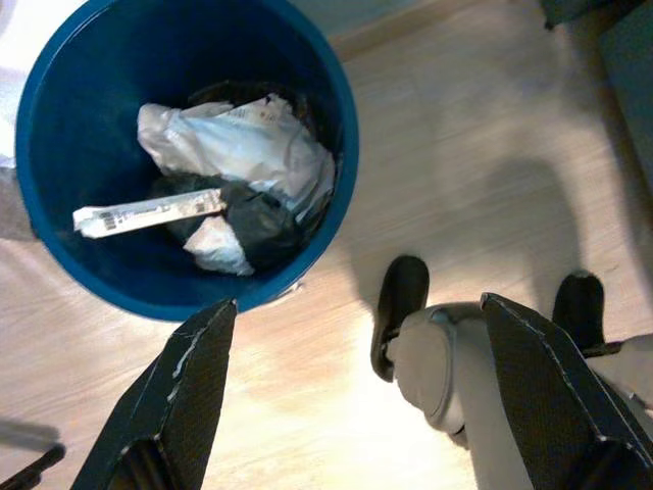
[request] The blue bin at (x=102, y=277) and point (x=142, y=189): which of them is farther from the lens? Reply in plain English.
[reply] Point (x=142, y=189) is deeper.
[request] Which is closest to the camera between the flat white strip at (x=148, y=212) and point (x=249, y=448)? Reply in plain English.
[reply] The flat white strip at (x=148, y=212) is closer to the camera.
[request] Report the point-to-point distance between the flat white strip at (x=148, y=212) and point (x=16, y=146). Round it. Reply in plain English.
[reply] Approximately 11 cm.
